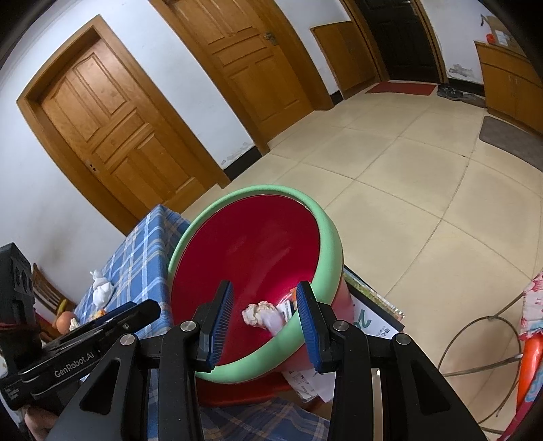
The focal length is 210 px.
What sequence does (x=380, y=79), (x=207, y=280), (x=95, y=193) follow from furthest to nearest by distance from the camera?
(x=380, y=79) → (x=95, y=193) → (x=207, y=280)

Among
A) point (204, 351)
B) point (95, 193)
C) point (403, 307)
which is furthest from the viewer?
point (95, 193)

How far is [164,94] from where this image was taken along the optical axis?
3.716 ft

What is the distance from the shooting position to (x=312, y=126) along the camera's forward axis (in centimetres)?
168.1

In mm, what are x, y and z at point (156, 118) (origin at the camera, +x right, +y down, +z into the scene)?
(-898, -924, 1355)

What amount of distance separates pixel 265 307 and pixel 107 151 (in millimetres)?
1793

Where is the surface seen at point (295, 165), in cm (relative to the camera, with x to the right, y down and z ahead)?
(19.5, -45.1, 136.4)

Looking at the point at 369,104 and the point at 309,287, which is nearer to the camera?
the point at 309,287

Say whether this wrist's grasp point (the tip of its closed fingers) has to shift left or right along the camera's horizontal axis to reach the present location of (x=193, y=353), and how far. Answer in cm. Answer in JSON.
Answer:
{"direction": "left", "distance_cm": 2.9}

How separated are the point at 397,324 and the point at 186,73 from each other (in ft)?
5.79

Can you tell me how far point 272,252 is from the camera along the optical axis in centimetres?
36.4

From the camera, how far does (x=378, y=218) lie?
775mm

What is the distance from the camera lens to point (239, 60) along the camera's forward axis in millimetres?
1392

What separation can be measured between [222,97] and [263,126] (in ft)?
1.81

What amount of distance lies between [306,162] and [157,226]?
116.2 cm

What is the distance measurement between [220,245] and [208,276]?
5.8cm

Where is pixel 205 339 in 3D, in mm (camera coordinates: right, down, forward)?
(-24, 41, 72)

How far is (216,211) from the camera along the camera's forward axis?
12.12 inches

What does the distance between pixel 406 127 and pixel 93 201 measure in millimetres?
2340

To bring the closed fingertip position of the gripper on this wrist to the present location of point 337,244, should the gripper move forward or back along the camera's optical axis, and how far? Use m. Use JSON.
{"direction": "forward", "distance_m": 0.045}

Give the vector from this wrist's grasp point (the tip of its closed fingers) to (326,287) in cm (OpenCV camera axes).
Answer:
(4.3, 0.4, 1.8)

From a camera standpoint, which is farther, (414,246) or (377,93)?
(377,93)

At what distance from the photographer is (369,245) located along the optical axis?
722 mm

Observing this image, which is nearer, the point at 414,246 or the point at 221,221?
the point at 221,221

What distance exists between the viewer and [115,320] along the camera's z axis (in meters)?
0.11

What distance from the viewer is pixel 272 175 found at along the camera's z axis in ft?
4.68

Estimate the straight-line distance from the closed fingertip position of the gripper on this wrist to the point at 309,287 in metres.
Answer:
0.03
